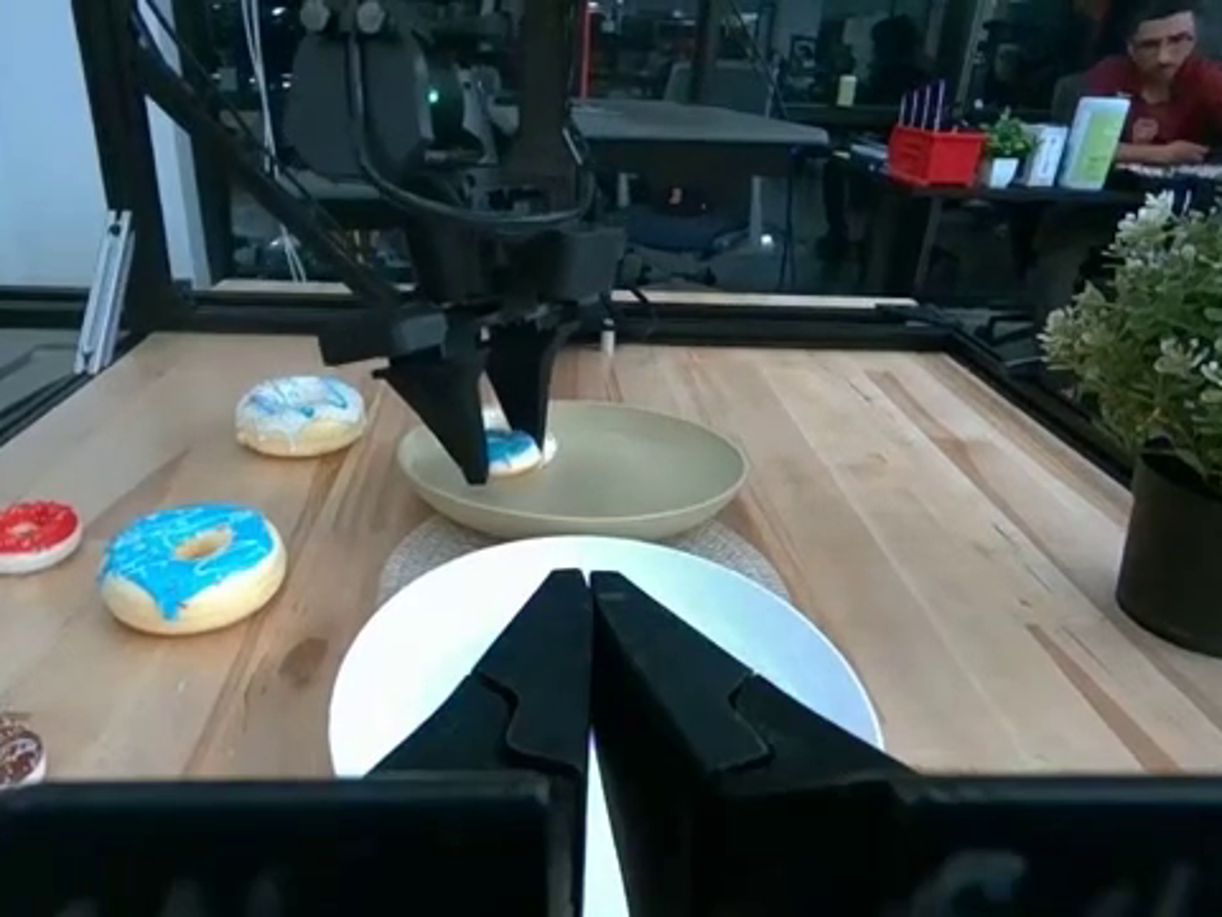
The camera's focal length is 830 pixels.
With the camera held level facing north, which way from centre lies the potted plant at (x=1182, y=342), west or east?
East
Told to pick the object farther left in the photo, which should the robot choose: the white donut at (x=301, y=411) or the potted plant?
The white donut
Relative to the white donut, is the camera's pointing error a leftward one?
No
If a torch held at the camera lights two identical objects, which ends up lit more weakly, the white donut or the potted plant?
The white donut
